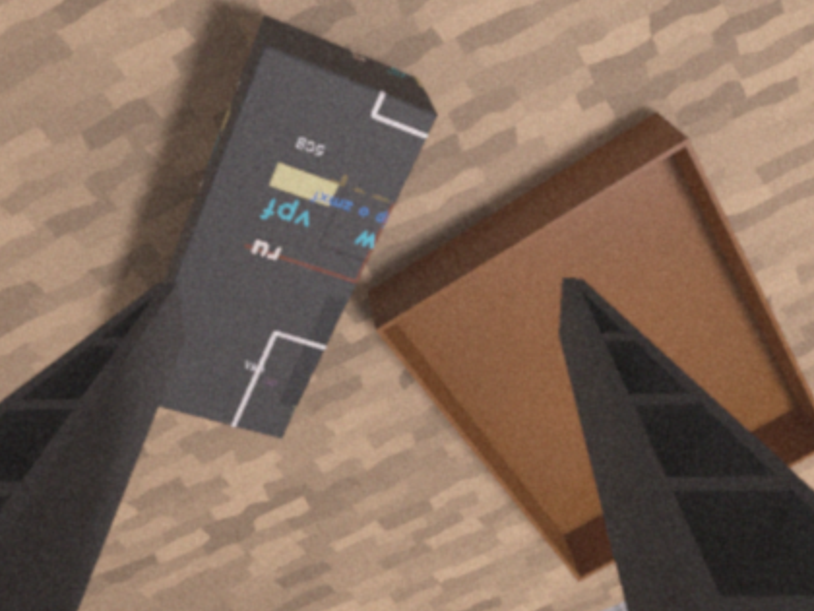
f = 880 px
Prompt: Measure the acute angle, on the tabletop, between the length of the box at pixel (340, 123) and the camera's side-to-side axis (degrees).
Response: 65°

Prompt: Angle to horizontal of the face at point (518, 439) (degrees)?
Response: 0°

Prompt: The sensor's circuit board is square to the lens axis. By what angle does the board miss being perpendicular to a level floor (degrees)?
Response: 58°

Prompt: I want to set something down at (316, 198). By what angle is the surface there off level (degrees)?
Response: 0°

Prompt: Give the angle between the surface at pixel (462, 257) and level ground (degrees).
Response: 90°

